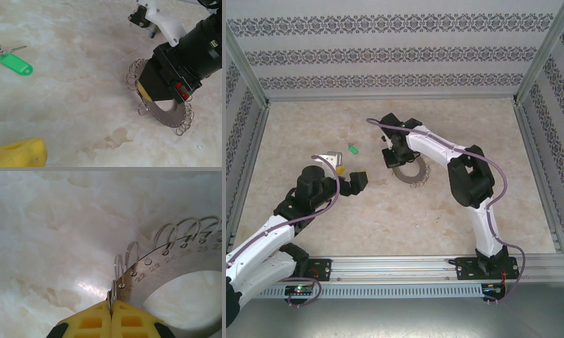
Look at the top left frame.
<question>Along the tool's pointing axis, how far past the tip is the bright green tag at (15, 64)? Use centimetres. Answer in JSON.</question>
<answer>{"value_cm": 18.5}</answer>
<question>How far laterally do the gripper fingers have to travel to be aligned with the bright green tag at (15, 64)? Use centimetres. Answer in JSON. Positive means right.</question>
<answer>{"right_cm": -18.3}</answer>
